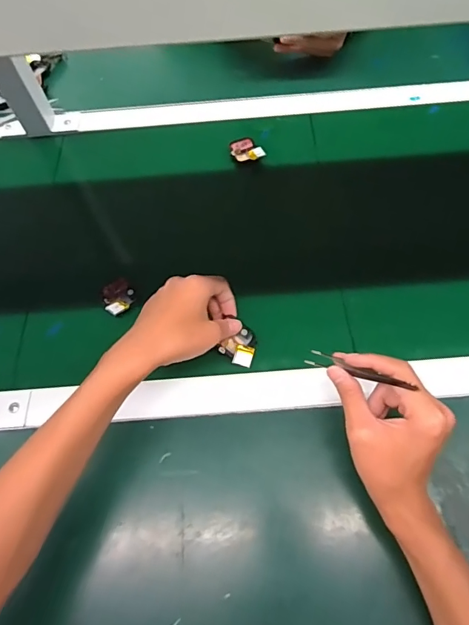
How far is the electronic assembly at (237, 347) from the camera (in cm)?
47.0
